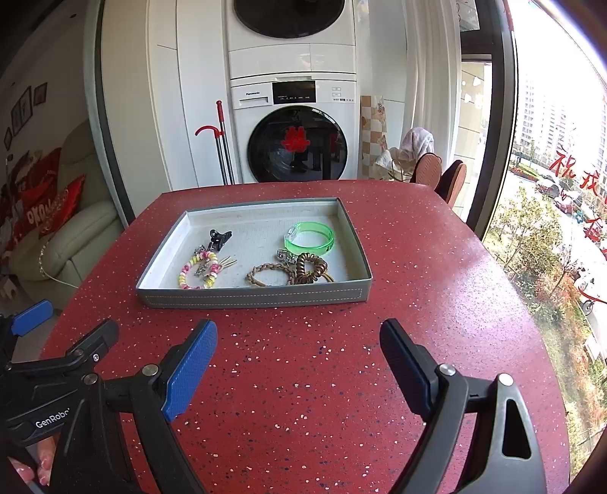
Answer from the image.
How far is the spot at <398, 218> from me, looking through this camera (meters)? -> 0.408 m
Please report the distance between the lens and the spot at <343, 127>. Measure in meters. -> 0.978 m
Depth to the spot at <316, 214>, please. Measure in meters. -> 0.415 m
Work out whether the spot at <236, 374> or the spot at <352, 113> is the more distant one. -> The spot at <352, 113>
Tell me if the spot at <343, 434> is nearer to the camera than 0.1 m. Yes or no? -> No
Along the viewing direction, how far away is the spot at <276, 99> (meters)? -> 0.886 m
